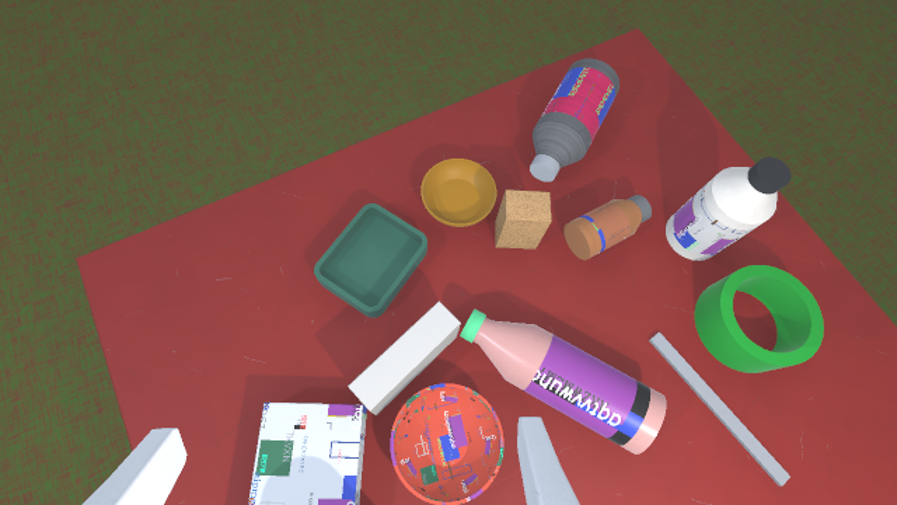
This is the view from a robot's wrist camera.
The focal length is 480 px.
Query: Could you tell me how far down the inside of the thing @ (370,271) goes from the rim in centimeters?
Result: 1.8
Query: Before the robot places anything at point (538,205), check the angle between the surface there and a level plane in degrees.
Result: 0
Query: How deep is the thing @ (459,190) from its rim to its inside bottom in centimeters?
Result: 1.9
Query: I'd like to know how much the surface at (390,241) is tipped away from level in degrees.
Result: 0
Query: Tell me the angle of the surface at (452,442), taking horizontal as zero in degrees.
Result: 0
